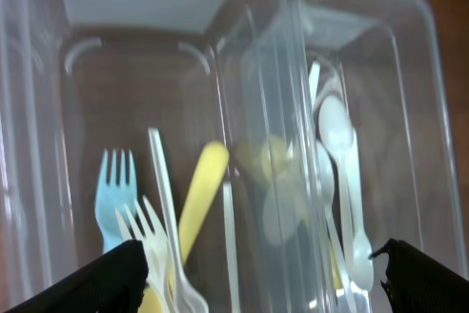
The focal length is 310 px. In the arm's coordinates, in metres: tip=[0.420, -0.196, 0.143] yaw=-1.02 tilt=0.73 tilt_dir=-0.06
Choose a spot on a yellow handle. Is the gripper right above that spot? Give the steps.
Yellow handle: at (201, 195)
Spot straight below the gripper: (172, 212)
Offset right in the picture ≈ 0.021 m
Offset up in the picture ≈ 0.013 m
Picture right, in the arm's axes = (cos(yaw), sin(yaw)) = (cos(-1.02), sin(-1.02)) = (0.523, -0.852)
Picture up, in the arm's axes = (-sin(yaw), cos(yaw)) = (0.852, 0.523)
Move = offset right · picture right + offset up · picture up = 0.021 · (0.523, -0.852) + 0.013 · (0.852, 0.523) = (0.022, -0.011) m
Target = tip + move = (0.420, -0.196) + (0.022, -0.011) = (0.442, -0.207) m
Distance to move = √(0.022² + (-0.011)²) = 0.025 m
Lined up (within 0.02 m)? 0.025 ≥ 0.02, so no
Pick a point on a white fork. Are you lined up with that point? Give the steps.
White fork: at (146, 233)
Spot straight below the gripper: (172, 212)
Offset right in the picture ≈ -0.017 m
Offset up in the picture ≈ -0.013 m
Picture right, in the arm's axes = (cos(yaw), sin(yaw)) = (cos(-1.02), sin(-1.02)) = (0.523, -0.852)
Picture up, in the arm's axes = (-sin(yaw), cos(yaw)) = (0.852, 0.523)
Move = offset right · picture right + offset up · picture up = -0.017 · (0.523, -0.852) + (-0.013) · (0.852, 0.523) = (-0.020, 0.008) m
Target = tip + move = (0.420, -0.196) + (-0.020, 0.008) = (0.400, -0.188) m
Distance to move = √((-0.020)² + 0.008²) = 0.022 m
Lined up (within 0.02 m)? 0.022 ≥ 0.02, so no
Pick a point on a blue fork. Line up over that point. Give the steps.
Blue fork: at (113, 195)
Spot straight below the gripper: (172, 212)
Offset right in the picture ≈ -0.040 m
Offset up in the picture ≈ 0.014 m
Picture right, in the arm's axes = (cos(yaw), sin(yaw)) = (cos(-1.02), sin(-1.02)) = (0.523, -0.852)
Picture up, in the arm's axes = (-sin(yaw), cos(yaw)) = (0.852, 0.523)
Move = offset right · picture right + offset up · picture up = -0.040 · (0.523, -0.852) + 0.014 · (0.852, 0.523) = (-0.009, 0.041) m
Target = tip + move = (0.420, -0.196) + (-0.009, 0.041) = (0.411, -0.155) m
Distance to move = √((-0.009)² + 0.041²) = 0.042 m
Already lined up (within 0.02 m)? 0.042 ≥ 0.02, so no
